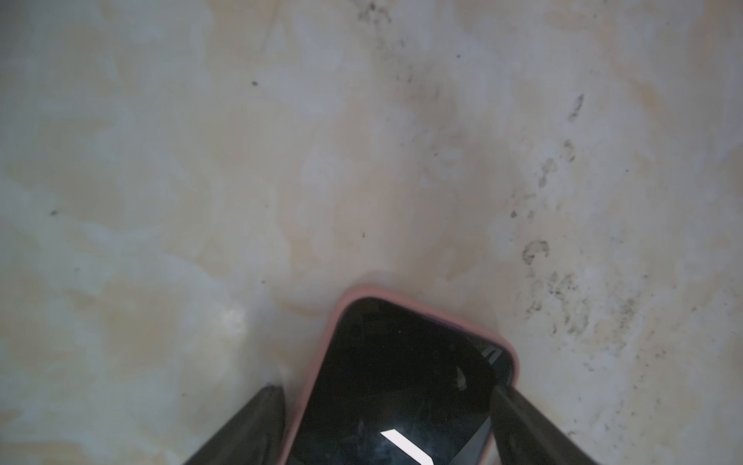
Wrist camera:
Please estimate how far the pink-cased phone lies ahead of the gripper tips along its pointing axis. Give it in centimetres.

About 1.1 centimetres

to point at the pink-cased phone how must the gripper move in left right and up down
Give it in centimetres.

Left: 0.5 centimetres / up: 3.3 centimetres

